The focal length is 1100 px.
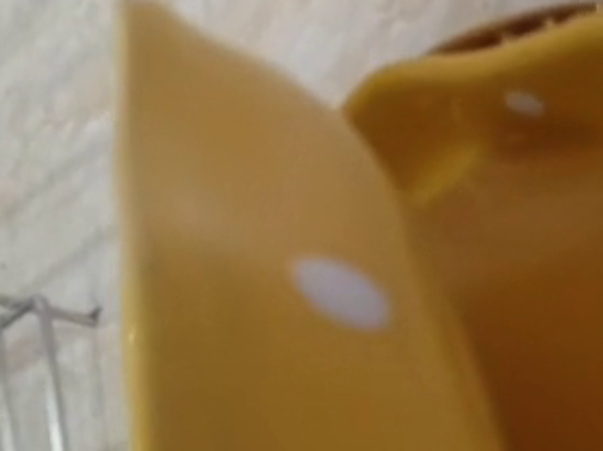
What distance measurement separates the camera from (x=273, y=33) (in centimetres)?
27.6

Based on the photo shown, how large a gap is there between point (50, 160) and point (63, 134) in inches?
0.45

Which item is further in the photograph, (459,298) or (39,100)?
(39,100)

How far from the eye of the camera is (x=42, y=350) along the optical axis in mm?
360

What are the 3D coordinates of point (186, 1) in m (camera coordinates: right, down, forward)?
(-0.033, -0.063, 0.309)

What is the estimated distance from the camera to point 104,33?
13.57 inches

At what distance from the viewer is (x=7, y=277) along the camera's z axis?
387 millimetres

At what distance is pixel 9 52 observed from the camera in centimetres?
40.1

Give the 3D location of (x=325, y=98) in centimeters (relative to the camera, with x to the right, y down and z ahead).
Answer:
(0.5, -3.0, 25.8)

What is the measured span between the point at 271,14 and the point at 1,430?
0.628 ft

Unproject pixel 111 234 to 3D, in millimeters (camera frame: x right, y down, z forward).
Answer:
(-56, 2, 328)

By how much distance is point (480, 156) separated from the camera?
0.586ft

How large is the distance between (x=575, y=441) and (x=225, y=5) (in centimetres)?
17.3

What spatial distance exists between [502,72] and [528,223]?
0.081ft

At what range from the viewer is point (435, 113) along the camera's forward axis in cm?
17.9

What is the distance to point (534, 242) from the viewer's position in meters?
0.169

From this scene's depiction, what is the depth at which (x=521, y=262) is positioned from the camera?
0.171 m

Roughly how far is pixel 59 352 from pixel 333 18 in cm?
15.5
